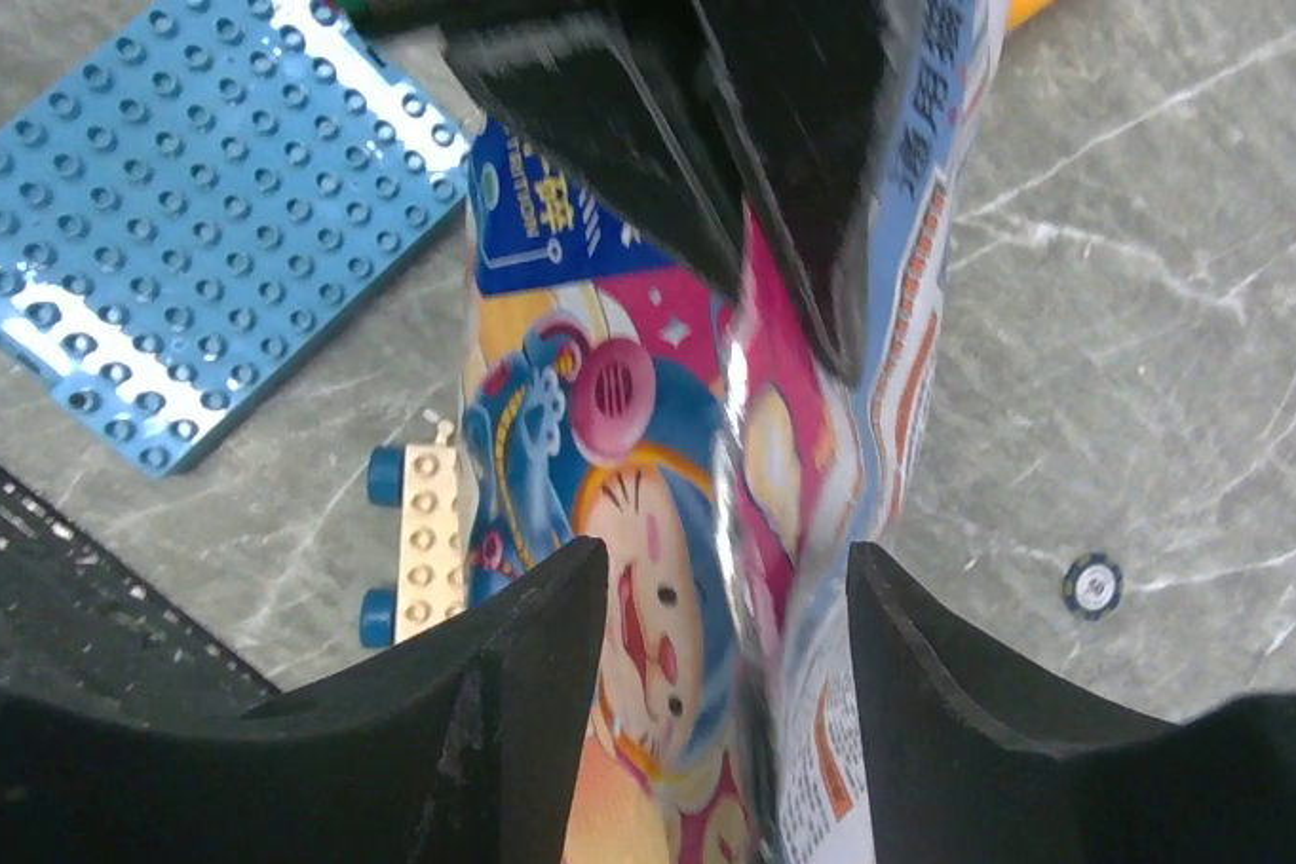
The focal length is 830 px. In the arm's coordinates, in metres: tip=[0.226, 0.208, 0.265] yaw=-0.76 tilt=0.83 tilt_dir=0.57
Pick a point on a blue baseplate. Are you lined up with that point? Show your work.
Blue baseplate: at (198, 200)
Going straight down, the gripper lands at: (722, 555)
Offset right in the image ≈ -0.166 m
Offset up in the image ≈ 0.106 m
Image right, in the arm's axes = (cos(yaw), sin(yaw)) = (cos(-0.76), sin(-0.76)) = (0.725, -0.689)
Image up, in the arm's axes = (-sin(yaw), cos(yaw)) = (0.689, 0.725)
Move = offset right × image right + offset up × image up = -0.166 × (0.725, -0.689) + 0.106 × (0.689, 0.725) = (-0.047, 0.191) m
New position = tip + move = (0.226, 0.208) + (-0.047, 0.191) = (0.179, 0.399) m
Distance to move = √((-0.047)² + 0.191²) = 0.197 m
Lined up (within 0.02 m)? 0.197 ≥ 0.02, so no
